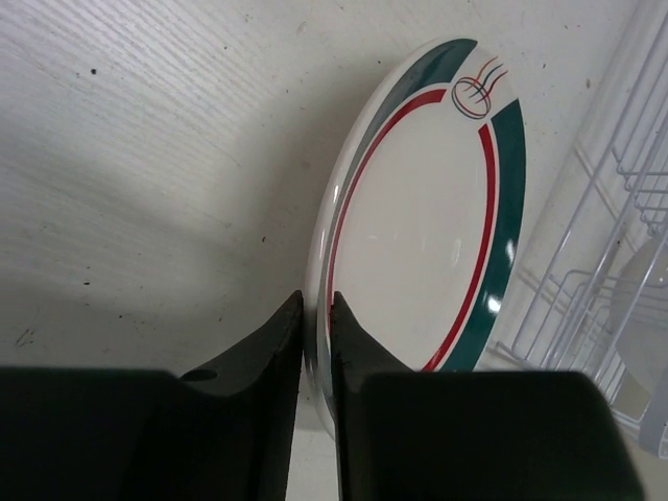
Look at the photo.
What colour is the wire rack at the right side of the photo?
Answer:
The wire rack is white.
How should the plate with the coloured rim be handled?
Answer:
Grip its edge firmly but gently
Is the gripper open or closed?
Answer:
Closed on the plate's edge
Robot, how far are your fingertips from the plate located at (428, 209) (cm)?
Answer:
11.1 centimeters
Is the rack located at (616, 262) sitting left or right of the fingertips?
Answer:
Right
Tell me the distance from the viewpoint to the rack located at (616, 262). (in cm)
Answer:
43.2 centimeters
